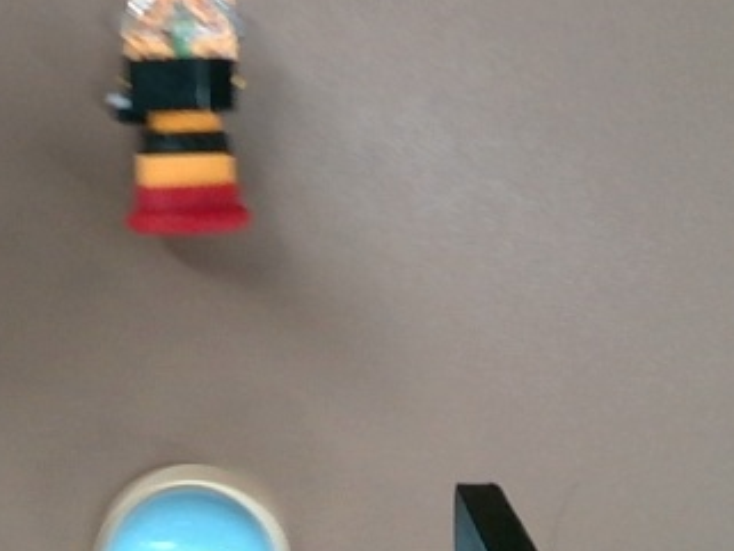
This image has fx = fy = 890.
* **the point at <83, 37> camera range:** 27 cm
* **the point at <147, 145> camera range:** 26 cm
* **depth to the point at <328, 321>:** 30 cm
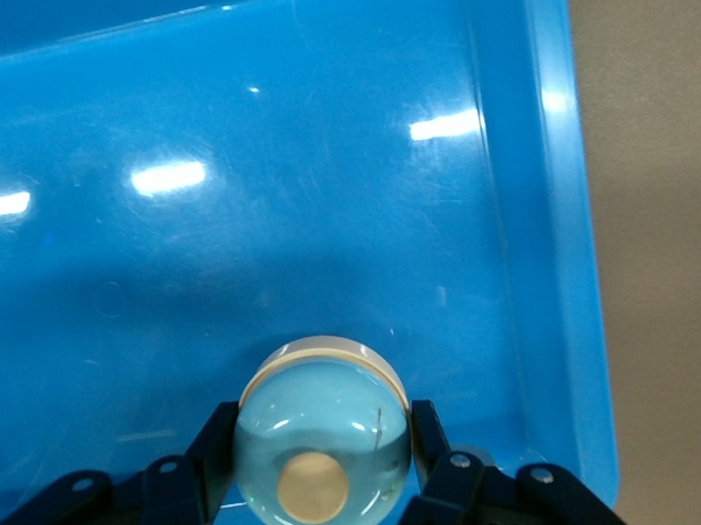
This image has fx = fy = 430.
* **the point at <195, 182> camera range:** 18 cm
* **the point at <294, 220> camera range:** 18 cm
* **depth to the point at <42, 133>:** 18 cm
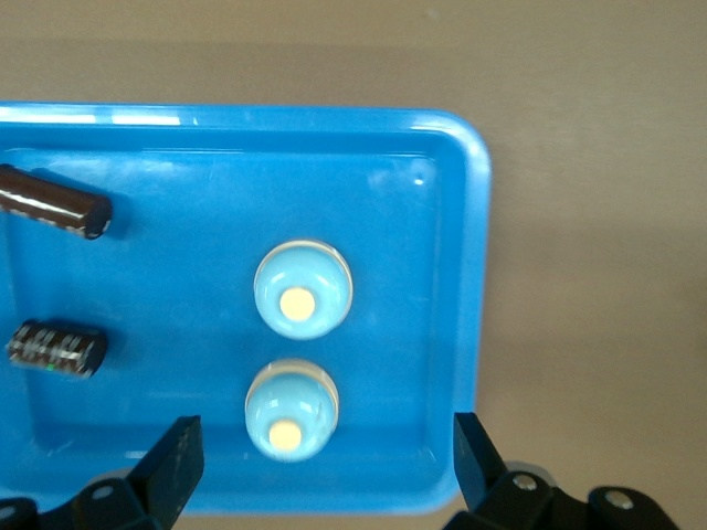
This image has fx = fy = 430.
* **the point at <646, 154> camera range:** 28 cm
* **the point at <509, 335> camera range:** 30 cm
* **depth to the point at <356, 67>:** 27 cm
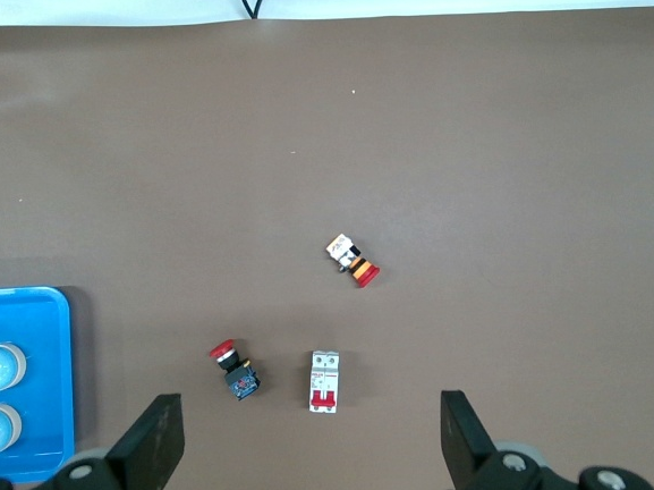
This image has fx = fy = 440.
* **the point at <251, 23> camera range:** 65 cm
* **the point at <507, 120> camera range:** 64 cm
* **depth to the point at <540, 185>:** 64 cm
